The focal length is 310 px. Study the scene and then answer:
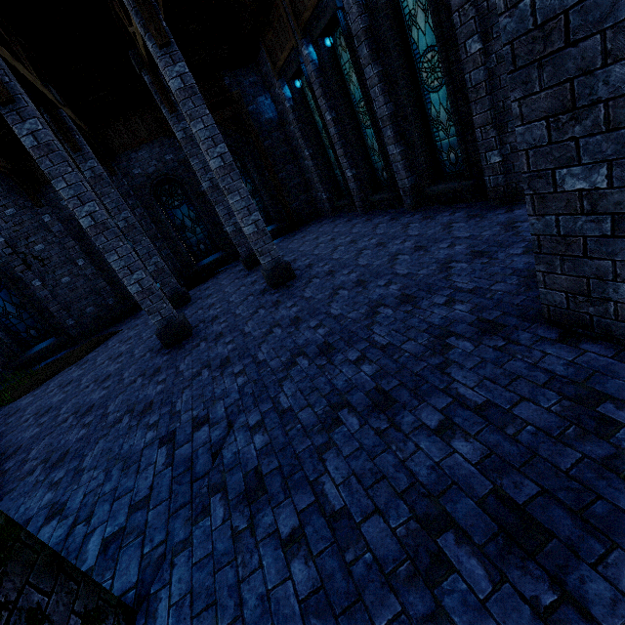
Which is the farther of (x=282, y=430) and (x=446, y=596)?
(x=282, y=430)

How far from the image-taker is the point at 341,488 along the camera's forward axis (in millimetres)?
2580

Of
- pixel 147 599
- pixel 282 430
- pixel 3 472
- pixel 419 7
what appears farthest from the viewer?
pixel 419 7

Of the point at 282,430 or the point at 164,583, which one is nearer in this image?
the point at 164,583

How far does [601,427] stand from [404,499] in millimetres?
1445

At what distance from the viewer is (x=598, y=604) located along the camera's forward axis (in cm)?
150

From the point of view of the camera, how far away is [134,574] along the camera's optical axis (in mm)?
2729

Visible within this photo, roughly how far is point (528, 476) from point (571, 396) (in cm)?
79

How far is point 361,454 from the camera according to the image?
9.12 feet

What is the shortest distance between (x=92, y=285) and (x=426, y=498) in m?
15.5

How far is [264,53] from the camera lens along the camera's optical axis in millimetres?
12367

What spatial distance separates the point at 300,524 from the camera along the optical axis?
2463mm

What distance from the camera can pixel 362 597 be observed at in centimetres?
191

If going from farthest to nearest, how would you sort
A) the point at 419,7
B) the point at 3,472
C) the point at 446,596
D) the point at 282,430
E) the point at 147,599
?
1. the point at 419,7
2. the point at 3,472
3. the point at 282,430
4. the point at 147,599
5. the point at 446,596

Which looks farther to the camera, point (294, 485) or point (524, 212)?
point (524, 212)

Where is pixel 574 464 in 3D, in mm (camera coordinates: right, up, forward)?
(1709, -990, 2037)

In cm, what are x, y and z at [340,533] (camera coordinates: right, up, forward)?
(20, -161, 228)

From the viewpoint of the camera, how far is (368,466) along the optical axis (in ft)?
8.70

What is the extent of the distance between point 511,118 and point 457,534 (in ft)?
22.1

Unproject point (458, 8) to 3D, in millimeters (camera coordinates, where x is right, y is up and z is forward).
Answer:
(2540, 5293, 5438)

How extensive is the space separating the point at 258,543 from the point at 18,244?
51.0 feet

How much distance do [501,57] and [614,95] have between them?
4.75 m

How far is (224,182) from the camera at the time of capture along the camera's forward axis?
7320mm
